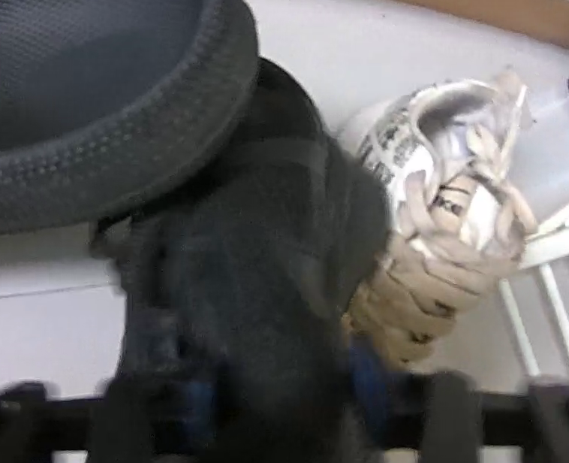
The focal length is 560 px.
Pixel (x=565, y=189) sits 59.3 cm from the camera.
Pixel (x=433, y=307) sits 34.8 cm from the camera.
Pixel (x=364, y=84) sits 46.1 cm from the camera.
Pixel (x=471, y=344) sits 45.4 cm from the camera.
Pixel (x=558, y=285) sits 54.6 cm from the camera.
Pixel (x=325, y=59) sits 44.7 cm from the camera.
